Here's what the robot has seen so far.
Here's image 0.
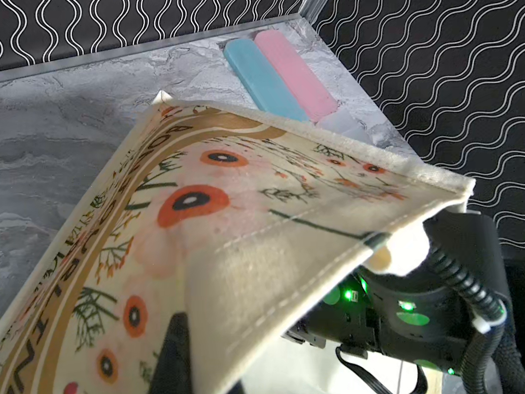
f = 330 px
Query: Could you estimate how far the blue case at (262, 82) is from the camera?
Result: About 24.9in
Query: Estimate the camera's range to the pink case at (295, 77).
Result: About 26.3in
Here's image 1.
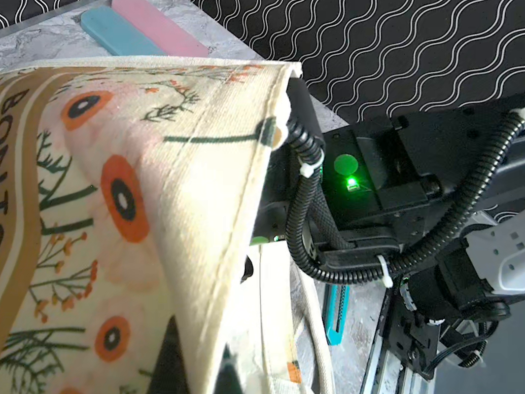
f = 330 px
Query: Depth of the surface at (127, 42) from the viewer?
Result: About 21.2in
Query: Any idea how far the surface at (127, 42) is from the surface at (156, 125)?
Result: About 20.5in
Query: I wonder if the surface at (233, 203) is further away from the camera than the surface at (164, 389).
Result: Yes
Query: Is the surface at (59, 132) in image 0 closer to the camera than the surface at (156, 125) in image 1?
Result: No
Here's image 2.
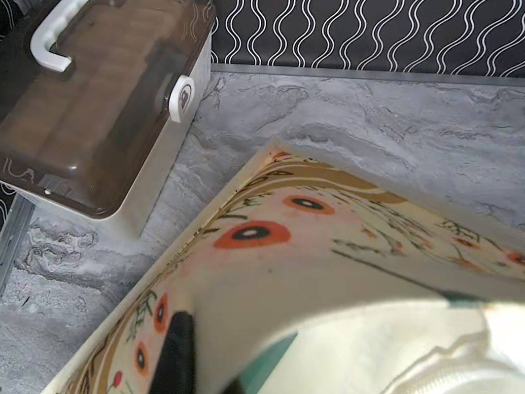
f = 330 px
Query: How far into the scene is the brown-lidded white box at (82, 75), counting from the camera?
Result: About 11.7in
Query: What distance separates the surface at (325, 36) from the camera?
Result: About 22.1in
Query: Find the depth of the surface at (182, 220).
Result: About 18.5in
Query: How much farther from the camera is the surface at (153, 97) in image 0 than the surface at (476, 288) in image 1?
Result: 3.1in
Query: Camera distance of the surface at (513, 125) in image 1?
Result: About 7.1in
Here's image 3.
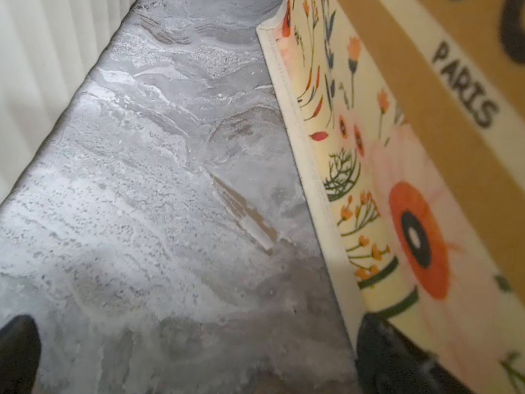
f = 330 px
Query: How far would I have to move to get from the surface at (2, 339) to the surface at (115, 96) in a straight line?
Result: About 6.0in
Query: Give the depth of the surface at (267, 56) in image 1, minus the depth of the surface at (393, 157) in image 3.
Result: 25.0in
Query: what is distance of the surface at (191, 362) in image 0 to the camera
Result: About 3.1in
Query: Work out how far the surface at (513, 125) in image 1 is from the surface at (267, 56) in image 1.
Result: About 25.7in
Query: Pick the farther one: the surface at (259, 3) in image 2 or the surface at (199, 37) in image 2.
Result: The surface at (259, 3) in image 2
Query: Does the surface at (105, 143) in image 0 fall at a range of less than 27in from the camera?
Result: Yes
